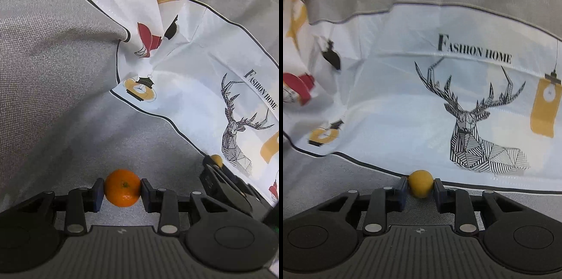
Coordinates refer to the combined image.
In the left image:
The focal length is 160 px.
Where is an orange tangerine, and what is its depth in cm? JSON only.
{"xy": [123, 188], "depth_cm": 13.3}
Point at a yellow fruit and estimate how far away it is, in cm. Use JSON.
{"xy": [217, 159], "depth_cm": 23.2}
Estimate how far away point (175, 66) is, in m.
0.301
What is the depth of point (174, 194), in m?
0.095
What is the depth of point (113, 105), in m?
0.247
